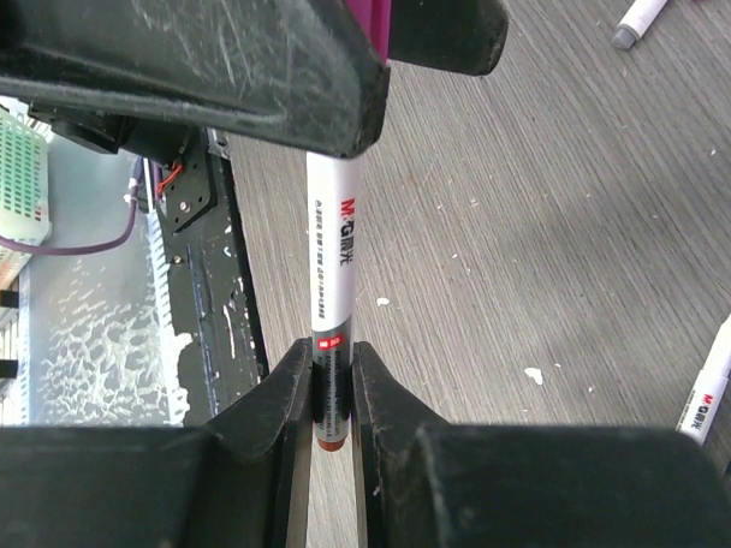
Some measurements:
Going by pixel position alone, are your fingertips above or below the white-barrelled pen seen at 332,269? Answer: below
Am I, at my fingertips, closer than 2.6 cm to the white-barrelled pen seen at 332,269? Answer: no
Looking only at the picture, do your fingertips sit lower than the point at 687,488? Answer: no
